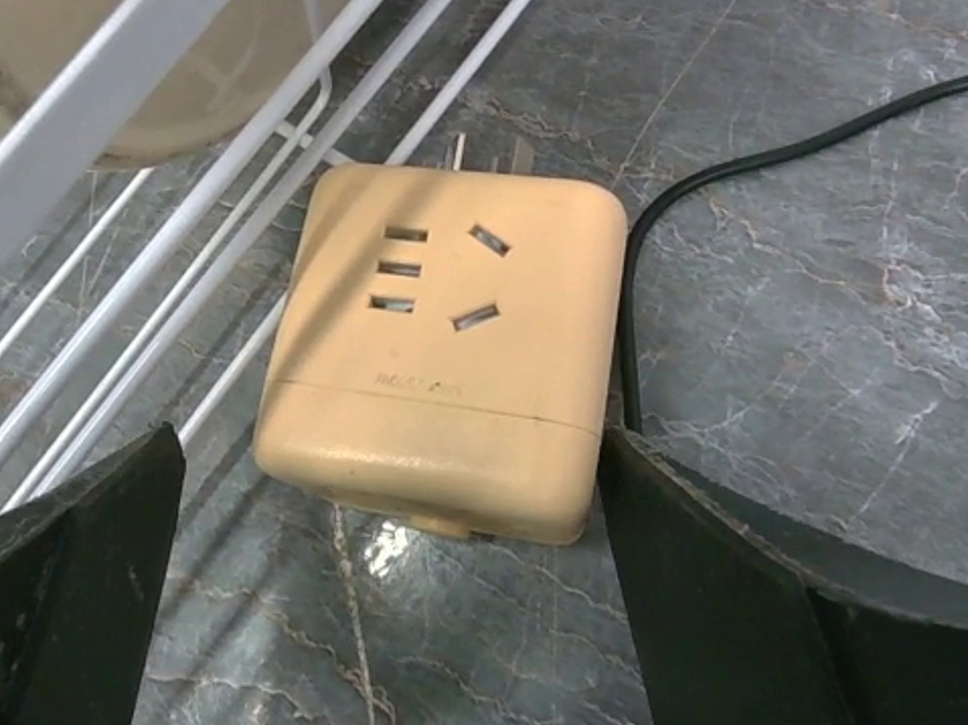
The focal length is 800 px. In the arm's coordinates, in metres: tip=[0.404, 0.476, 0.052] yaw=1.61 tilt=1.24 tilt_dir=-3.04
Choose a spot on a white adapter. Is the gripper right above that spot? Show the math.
White adapter: at (434, 399)
Where the gripper would land: (391, 452)
Offset right in the image ≈ 0.012 m
Offset up in the image ≈ 0.003 m
Image right, in the arm's axes = (cos(yaw), sin(yaw)) = (cos(1.61), sin(1.61)) = (-0.039, 0.999)
Image up, in the arm's axes = (-sin(yaw), cos(yaw)) = (-0.999, -0.039)
Move = offset right * image right + offset up * image up = 0.012 * (-0.039, 0.999) + 0.003 * (-0.999, -0.039) = (-0.003, 0.012) m
New position = tip + move = (0.404, 0.476) + (-0.003, 0.012) = (0.401, 0.488) m
Length of the move = sqrt((-0.003)^2 + 0.012^2) = 0.012 m
Lined up (within 0.02 m)? 0.012 < 0.02, so yes
